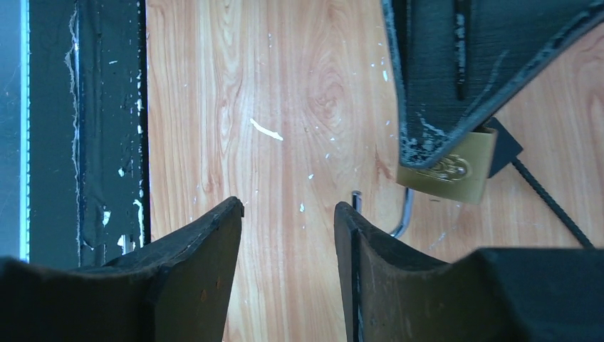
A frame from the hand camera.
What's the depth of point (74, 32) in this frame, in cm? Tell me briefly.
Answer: The distance from the camera to point (74, 32) is 29.3 centimetres.
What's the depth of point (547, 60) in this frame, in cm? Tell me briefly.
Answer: The distance from the camera to point (547, 60) is 8.6 centimetres.
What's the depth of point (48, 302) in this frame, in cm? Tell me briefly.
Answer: The distance from the camera to point (48, 302) is 4.0 centimetres.
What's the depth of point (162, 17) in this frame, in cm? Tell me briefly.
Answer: The distance from the camera to point (162, 17) is 28.1 centimetres.
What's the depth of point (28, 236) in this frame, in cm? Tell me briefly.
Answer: The distance from the camera to point (28, 236) is 28.8 centimetres.
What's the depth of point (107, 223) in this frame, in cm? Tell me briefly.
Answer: The distance from the camera to point (107, 223) is 27.8 centimetres.
